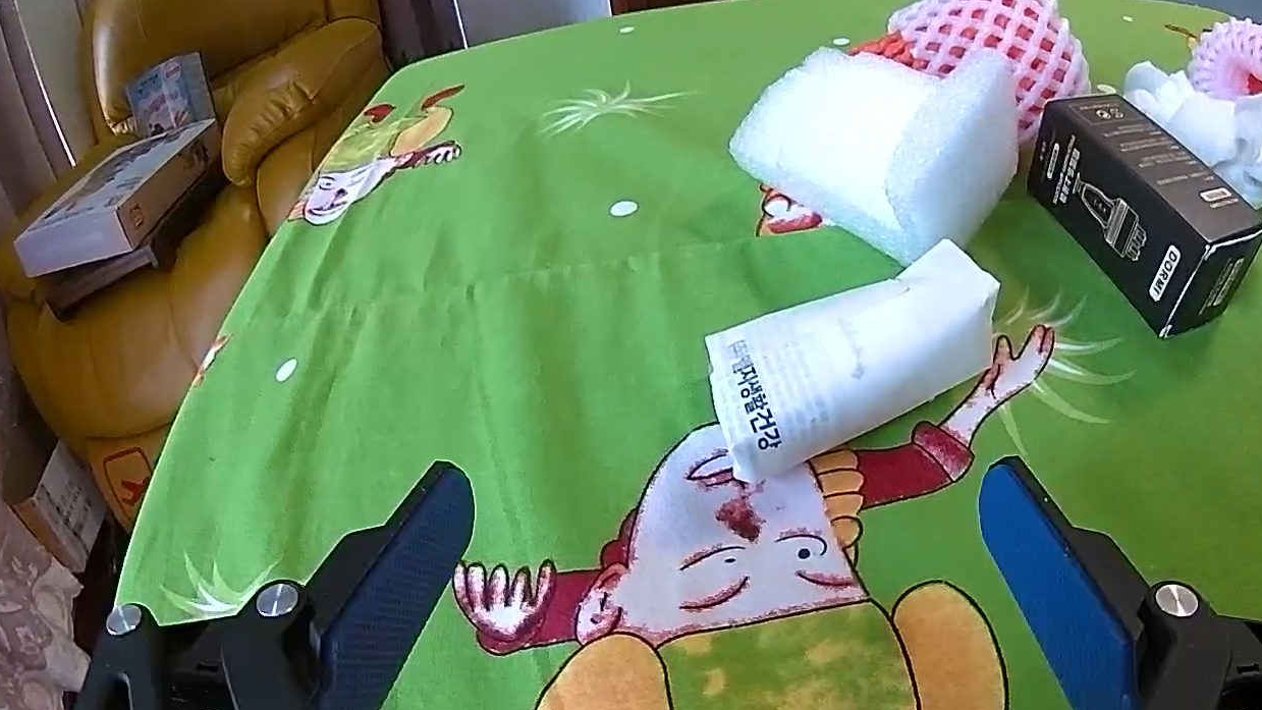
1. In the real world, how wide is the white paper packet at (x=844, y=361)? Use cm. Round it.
3 cm
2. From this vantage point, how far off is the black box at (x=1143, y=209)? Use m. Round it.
0.16 m
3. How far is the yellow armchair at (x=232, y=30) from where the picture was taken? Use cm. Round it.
98 cm
